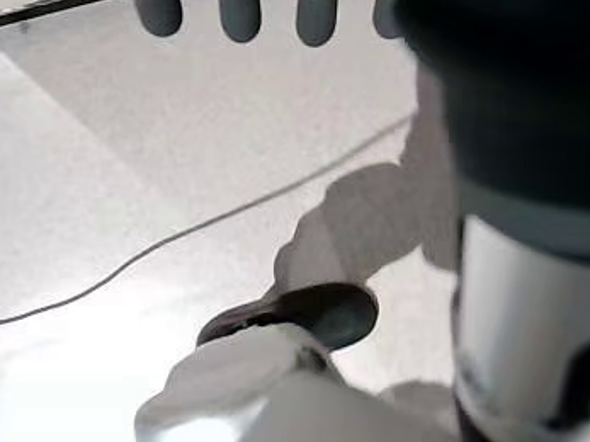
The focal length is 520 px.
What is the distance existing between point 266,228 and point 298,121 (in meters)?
0.129

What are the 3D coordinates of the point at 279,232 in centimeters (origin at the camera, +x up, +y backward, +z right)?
(-1.2, -57.9, -1.7)

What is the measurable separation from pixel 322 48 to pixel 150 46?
20.4 cm

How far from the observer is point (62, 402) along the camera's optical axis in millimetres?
543

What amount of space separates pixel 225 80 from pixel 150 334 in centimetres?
29.9

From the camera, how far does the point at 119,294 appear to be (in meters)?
0.563

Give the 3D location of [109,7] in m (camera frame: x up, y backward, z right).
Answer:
(0.257, -0.620, -0.223)

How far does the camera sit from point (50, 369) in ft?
1.798

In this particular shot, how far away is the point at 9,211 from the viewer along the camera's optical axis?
57.7 cm

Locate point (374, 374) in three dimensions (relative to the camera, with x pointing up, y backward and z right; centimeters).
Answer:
(-16.3, -55.9, 8.5)

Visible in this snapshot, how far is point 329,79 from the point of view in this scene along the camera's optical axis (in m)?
0.600

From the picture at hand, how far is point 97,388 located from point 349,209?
0.329 metres

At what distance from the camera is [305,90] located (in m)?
0.600

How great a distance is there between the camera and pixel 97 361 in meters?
0.551

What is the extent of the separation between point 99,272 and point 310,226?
9.35 inches

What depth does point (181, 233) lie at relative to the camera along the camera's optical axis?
1.891 feet

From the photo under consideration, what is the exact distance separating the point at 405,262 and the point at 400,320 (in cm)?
6.3

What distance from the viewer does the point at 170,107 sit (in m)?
0.602
